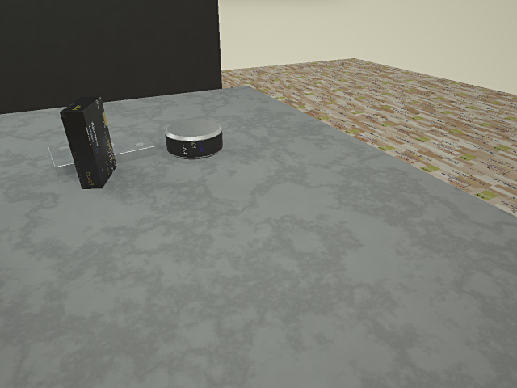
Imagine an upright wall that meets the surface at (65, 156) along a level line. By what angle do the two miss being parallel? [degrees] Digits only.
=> 90
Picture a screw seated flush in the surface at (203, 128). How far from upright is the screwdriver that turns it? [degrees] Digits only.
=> 0
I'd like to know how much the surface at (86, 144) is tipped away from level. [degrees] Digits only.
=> 90
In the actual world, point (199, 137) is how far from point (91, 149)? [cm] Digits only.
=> 14.4
